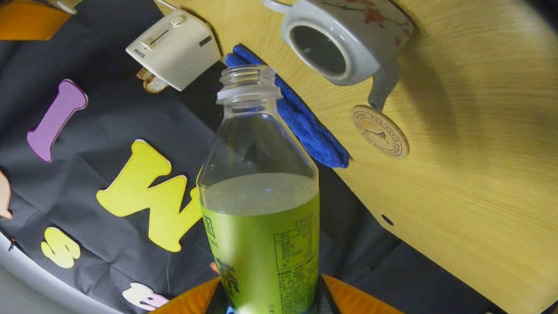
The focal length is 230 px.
How far is the spot at pixel (x=279, y=68) from where the picture was taken? Tell me briefly.
The spot at pixel (x=279, y=68) sits about 371 mm away.
What depth would a depth sensor at the camera report for the spot at pixel (x=349, y=153)? Tell me briefly.
Looks like 459 mm.
Estimate how far from the lens the spot at pixel (x=242, y=227) is. Tell me briefly.
About 90 mm from the camera.
Let me know the depth of the spot at pixel (x=439, y=135). Tell me briefly.
About 192 mm.
How far from the camera would you say the spot at pixel (x=362, y=144) is? Tell me briefly.
Looks like 383 mm.
